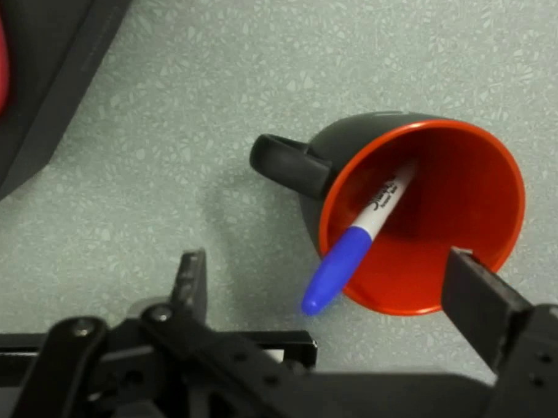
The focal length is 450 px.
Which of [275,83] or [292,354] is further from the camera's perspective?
[292,354]

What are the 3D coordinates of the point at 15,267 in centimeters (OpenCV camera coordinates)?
(-15.8, 3.5, 25.7)

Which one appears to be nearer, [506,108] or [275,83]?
[275,83]

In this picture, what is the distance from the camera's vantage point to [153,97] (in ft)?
0.790

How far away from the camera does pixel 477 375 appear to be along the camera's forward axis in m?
0.341

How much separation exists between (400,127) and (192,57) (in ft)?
0.395

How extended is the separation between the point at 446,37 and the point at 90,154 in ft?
0.682

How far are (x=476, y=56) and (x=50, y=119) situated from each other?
22.8cm

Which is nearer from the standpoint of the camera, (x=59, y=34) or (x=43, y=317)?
(x=59, y=34)

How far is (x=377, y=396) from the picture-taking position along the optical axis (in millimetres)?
92

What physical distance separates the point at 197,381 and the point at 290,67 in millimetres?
194

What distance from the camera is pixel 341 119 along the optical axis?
26.3 centimetres

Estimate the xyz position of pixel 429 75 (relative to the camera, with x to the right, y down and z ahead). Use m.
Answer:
(0.084, -0.075, 0.264)

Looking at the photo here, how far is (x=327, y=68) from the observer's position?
25.3 cm

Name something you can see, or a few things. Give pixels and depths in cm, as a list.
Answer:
- blue pen (340, 264): 18.6 cm

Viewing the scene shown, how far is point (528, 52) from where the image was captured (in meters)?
0.270

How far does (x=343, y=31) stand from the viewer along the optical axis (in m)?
0.248

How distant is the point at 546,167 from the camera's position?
296 mm
